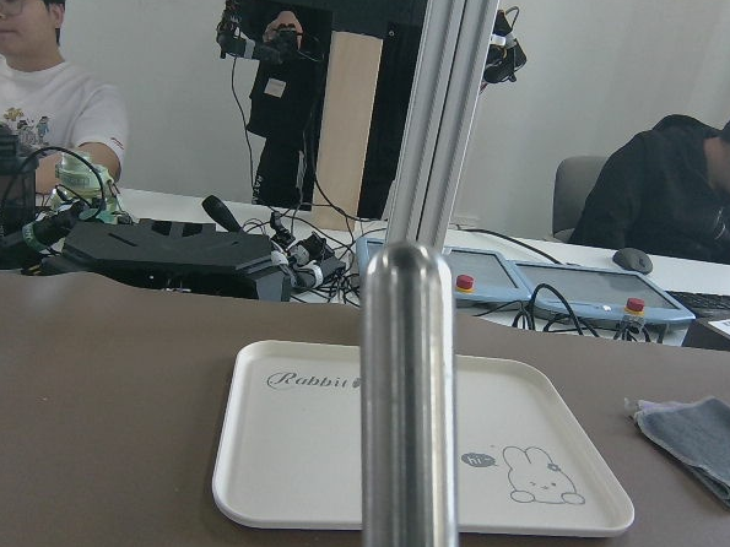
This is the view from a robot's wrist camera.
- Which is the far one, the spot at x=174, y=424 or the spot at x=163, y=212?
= spot at x=163, y=212
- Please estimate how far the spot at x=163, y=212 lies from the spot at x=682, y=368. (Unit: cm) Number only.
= 96.6
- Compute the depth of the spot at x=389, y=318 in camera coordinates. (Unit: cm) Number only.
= 10.7
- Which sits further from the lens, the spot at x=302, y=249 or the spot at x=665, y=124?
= spot at x=665, y=124
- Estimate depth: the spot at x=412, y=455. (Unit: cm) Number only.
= 10.2
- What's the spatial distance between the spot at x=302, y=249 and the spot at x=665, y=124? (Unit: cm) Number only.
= 126.7
